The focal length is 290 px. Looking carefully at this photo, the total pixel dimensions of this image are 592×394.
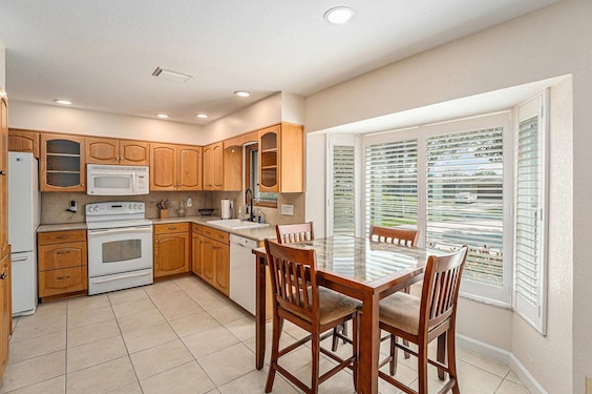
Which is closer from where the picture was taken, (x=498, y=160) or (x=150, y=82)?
(x=498, y=160)

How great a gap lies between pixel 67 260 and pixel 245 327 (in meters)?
2.40

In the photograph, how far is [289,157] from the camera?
10.7 ft

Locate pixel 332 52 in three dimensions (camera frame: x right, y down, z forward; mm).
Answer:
(281, -1131, 2299)

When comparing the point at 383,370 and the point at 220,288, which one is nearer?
the point at 383,370

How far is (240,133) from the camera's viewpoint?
12.8 ft

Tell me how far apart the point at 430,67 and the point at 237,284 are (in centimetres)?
275

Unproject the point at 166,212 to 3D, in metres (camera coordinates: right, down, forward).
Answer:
(-2.05, 0.25, 4.63)

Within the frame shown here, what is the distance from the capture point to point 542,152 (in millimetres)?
1932

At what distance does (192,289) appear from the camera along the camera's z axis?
3930 mm

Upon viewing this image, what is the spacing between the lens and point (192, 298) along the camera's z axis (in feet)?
11.8

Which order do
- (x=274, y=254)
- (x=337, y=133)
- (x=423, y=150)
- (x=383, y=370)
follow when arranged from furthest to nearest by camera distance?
(x=337, y=133) → (x=423, y=150) → (x=383, y=370) → (x=274, y=254)

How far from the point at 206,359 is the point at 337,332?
3.50 feet

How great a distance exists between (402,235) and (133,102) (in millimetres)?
3471

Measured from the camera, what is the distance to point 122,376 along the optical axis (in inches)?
83.2

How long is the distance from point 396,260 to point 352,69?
170 centimetres

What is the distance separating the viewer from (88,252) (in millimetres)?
3634

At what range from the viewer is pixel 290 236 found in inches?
105

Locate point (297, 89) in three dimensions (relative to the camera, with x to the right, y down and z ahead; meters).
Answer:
(0.02, -1.15, 3.16)

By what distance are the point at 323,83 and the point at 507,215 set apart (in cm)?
199

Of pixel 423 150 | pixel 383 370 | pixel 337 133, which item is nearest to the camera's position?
pixel 383 370

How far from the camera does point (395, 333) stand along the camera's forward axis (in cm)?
167

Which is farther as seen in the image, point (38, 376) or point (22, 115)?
point (22, 115)
